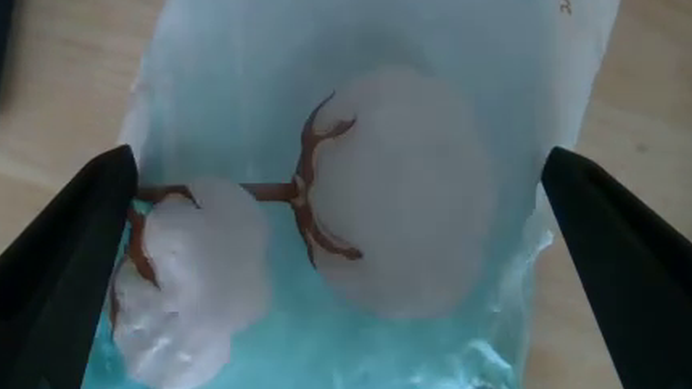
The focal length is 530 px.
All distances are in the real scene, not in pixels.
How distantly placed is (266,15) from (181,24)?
1.8cm

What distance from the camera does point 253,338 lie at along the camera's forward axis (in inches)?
4.15

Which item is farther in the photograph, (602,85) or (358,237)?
(602,85)

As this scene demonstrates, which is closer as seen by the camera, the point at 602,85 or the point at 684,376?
the point at 684,376

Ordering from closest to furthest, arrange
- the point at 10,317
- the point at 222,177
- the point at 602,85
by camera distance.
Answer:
the point at 10,317 < the point at 222,177 < the point at 602,85

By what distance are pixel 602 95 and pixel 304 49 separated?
0.096 meters

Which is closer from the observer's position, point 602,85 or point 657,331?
point 657,331

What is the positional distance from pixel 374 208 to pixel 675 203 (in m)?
0.105

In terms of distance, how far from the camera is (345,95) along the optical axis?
108mm

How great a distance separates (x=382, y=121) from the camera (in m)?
0.109

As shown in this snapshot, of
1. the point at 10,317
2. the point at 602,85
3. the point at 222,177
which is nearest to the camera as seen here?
the point at 10,317

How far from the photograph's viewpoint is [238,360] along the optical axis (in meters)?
0.105

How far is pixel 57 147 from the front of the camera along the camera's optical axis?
167mm

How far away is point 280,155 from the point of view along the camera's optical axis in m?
0.107

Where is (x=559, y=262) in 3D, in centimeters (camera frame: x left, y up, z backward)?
(-6.5, -2.1, -16.9)

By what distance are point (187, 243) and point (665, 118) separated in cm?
13.7

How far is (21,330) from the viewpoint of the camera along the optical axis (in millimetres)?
69

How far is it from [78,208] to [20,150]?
3.85 inches

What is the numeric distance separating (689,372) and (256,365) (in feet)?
0.242

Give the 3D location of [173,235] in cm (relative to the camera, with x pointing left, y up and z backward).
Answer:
(3.5, -0.8, -10.3)

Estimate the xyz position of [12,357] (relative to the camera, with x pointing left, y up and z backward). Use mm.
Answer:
(44, -22, -66)

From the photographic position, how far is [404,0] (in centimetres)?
11.2

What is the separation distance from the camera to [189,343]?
0.103 meters
